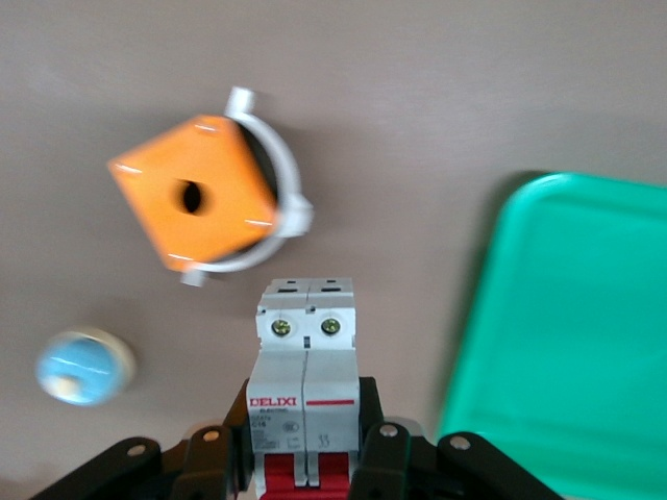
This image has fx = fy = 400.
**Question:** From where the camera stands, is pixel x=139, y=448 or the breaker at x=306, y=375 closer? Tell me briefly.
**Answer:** Looking at pixel x=139, y=448 and the breaker at x=306, y=375, the camera sits closer to pixel x=139, y=448.

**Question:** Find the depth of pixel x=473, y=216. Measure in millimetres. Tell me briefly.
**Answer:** The distance between the lens and pixel x=473, y=216 is 306 mm.

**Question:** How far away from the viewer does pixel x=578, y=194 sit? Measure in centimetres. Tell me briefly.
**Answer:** Pixel x=578, y=194 is at a depth of 27.8 cm.

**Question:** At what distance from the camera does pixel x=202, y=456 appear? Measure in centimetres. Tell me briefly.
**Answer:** Pixel x=202, y=456 sits 10.5 cm from the camera.

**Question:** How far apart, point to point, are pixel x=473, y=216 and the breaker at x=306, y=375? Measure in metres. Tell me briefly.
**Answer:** Going straight from pixel x=473, y=216 to the breaker at x=306, y=375 covers 0.217 m.

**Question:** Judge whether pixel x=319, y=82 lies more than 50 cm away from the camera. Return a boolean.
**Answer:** False

